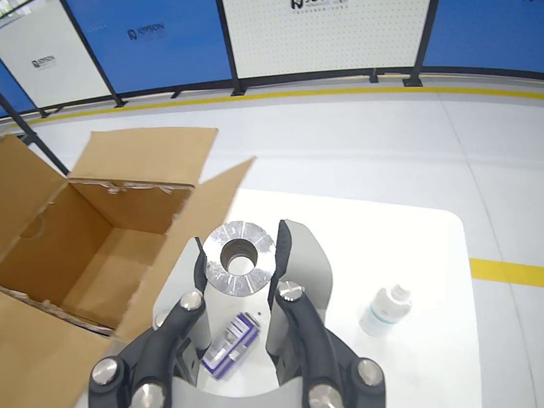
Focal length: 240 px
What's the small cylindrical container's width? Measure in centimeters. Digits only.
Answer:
4.4
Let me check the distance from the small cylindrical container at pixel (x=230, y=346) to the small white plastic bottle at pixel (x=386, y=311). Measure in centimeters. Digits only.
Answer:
20.5
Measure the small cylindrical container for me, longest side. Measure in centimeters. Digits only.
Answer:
9.4
